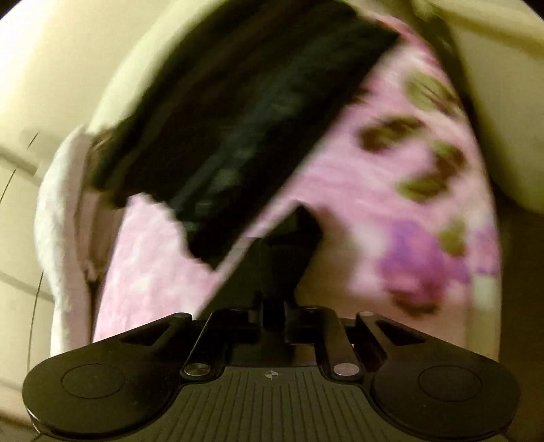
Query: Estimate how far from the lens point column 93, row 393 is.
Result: 3.8 cm
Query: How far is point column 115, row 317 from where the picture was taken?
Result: 43.3 cm
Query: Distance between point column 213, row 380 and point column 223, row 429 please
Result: 1.6 cm
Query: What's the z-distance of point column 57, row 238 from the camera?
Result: 49.9 cm
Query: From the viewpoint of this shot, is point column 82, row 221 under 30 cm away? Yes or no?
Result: no
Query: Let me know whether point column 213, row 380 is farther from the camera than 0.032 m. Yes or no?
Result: yes
